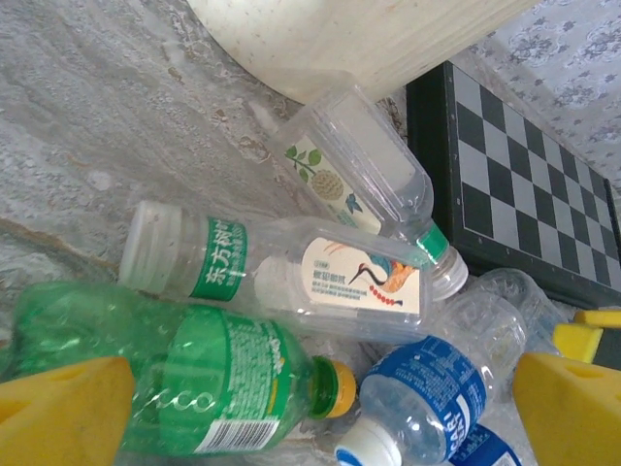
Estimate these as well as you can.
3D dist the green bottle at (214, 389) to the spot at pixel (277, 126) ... 180 mm
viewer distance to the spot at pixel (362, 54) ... 217 mm
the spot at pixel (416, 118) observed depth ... 342 mm
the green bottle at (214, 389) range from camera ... 140 mm
